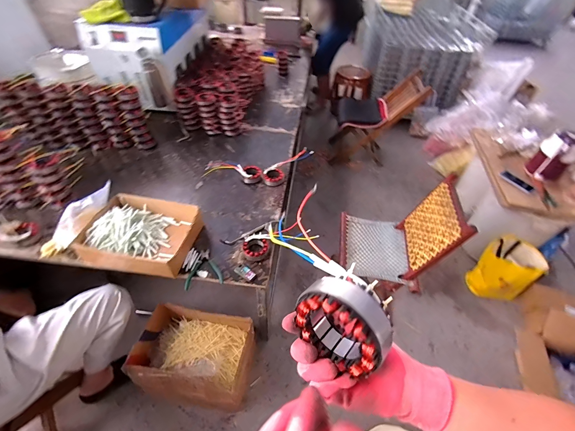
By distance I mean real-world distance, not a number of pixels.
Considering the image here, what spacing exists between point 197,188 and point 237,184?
0.537ft

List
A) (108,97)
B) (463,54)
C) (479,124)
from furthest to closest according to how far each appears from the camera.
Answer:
(463,54) > (479,124) > (108,97)

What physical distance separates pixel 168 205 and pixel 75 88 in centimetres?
67.0

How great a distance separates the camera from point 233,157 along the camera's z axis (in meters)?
1.36

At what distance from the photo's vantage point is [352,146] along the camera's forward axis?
2.22m

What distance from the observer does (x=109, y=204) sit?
3.266ft

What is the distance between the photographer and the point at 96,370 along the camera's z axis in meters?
1.00

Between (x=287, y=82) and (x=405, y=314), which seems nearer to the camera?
(x=405, y=314)

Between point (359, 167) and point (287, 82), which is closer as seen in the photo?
point (287, 82)

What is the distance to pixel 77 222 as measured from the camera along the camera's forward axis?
91.2 cm

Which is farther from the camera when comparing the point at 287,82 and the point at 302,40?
the point at 302,40

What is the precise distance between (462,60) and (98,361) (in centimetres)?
277.1

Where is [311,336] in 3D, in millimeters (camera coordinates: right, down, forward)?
(23, 117, 274)

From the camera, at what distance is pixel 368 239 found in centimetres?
123.7

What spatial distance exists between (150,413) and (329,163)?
182.0 cm

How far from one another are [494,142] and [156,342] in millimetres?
1918

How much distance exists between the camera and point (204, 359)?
1046 mm

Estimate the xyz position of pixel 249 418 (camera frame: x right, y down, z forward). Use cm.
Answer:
(-15.0, 81.3, 114.1)

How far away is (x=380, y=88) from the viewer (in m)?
2.27

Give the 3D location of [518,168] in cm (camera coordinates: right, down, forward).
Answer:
(116.0, -23.6, 138.2)

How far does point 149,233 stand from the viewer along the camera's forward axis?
96.5 centimetres

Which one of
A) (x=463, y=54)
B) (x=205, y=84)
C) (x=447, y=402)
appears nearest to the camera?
(x=447, y=402)

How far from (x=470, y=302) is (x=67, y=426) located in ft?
6.02
